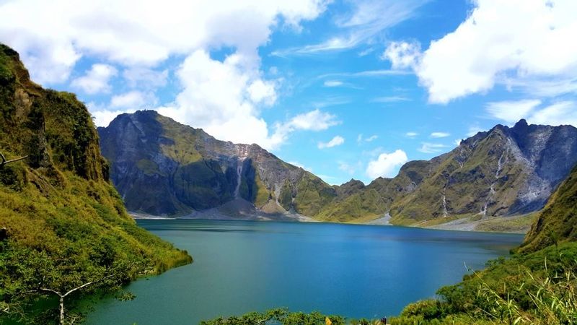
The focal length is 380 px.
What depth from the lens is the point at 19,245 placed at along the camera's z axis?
46312mm

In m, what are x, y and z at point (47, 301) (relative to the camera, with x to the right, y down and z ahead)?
(-28.78, 16.56, 45.78)

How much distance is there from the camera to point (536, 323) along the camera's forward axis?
843cm

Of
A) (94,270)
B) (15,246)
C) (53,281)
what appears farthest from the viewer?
(15,246)

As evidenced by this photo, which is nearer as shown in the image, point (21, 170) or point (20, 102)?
point (21, 170)

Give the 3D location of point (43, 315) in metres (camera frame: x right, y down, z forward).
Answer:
(-15.65, 9.80, 24.53)

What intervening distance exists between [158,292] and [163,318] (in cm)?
1245

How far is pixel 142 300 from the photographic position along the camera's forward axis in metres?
51.9

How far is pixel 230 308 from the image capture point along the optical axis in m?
50.9

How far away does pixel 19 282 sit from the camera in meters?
28.9

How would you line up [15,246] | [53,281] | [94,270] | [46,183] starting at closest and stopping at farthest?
[53,281], [94,270], [15,246], [46,183]

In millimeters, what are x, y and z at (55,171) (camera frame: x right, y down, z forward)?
(-46551, 1804, 76812)

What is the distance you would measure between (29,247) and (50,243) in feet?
13.5

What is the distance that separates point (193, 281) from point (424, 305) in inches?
1579

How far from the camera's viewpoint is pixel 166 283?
63.6 meters

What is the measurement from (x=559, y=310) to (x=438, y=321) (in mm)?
29387

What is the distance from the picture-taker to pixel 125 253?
6519cm

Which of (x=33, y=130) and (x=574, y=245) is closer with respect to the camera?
(x=574, y=245)

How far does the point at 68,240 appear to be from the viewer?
5525 cm

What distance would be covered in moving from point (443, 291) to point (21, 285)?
41270 millimetres

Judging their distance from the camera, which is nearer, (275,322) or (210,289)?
(275,322)

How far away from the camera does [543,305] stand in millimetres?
9000

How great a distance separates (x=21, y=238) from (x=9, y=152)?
2681 cm
